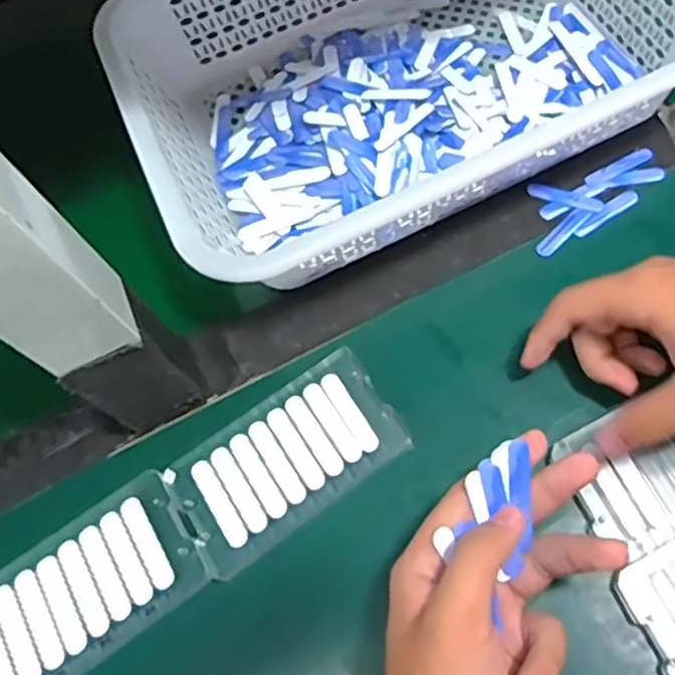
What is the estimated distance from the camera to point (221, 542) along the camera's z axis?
1.304 feet

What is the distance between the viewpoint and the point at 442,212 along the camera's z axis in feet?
1.452

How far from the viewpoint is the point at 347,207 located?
1.527 ft

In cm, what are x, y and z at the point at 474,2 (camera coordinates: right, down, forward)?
(11.0, -27.1, 53.5)

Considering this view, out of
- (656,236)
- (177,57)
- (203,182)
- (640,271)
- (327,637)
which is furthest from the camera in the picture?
(177,57)

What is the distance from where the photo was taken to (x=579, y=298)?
1.137 ft

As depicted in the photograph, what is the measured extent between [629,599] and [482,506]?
0.092 meters

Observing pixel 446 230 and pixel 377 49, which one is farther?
pixel 377 49

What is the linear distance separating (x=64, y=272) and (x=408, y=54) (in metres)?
0.321

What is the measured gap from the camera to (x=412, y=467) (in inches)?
15.89

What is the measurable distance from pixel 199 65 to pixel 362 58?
12.7cm

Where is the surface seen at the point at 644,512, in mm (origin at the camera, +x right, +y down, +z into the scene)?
(158, 90, 360)

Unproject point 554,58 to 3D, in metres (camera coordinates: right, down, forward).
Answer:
(0.160, -0.206, 0.487)

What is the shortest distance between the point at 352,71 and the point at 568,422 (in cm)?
29.4

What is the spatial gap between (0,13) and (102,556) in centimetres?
46.8

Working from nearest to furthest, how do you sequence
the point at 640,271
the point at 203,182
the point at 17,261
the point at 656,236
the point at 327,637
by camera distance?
the point at 17,261 → the point at 640,271 → the point at 327,637 → the point at 656,236 → the point at 203,182

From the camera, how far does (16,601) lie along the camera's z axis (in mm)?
407

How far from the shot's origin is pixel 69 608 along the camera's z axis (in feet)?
1.314

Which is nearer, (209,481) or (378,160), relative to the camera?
(209,481)

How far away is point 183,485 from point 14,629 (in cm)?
10.0

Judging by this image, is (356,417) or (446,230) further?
(446,230)

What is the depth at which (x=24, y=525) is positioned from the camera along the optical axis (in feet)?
1.410

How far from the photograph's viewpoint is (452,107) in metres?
0.472
